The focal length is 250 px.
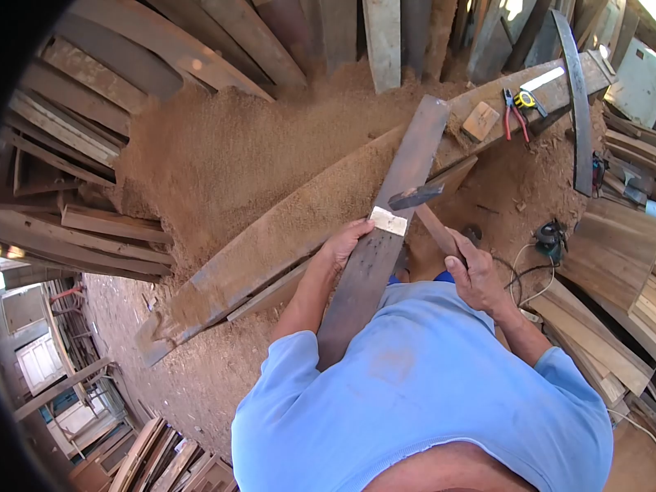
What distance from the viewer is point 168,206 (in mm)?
1003

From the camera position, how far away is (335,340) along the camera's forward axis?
0.452 m

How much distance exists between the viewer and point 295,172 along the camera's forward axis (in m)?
0.984

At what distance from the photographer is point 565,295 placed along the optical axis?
862 mm

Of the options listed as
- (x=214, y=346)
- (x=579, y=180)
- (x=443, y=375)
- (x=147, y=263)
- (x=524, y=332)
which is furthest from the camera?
(x=214, y=346)

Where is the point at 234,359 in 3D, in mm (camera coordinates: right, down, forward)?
(-751, 855, 1715)

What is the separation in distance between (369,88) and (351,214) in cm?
66.6

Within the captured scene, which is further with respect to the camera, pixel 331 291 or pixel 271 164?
pixel 271 164

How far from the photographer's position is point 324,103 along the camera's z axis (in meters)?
1.009

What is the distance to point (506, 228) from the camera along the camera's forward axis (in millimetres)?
1115

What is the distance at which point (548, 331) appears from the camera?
1034mm

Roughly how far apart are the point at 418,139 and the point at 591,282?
1182 millimetres

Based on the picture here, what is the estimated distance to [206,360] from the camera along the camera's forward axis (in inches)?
71.68

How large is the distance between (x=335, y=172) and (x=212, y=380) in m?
2.058

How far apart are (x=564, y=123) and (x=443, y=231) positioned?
1.586 m

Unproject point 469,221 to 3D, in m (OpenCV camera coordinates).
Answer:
(0.741, -0.140, 1.183)

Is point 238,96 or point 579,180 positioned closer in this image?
point 579,180

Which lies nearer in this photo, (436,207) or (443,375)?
(443,375)

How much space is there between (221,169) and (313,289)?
0.724 metres

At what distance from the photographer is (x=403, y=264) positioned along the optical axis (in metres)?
1.261

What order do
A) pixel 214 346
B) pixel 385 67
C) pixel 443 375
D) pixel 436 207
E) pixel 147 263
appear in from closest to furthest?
pixel 443 375
pixel 385 67
pixel 436 207
pixel 147 263
pixel 214 346

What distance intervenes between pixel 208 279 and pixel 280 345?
1.845ft

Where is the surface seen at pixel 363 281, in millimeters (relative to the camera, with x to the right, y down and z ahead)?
(67, 68, 475)
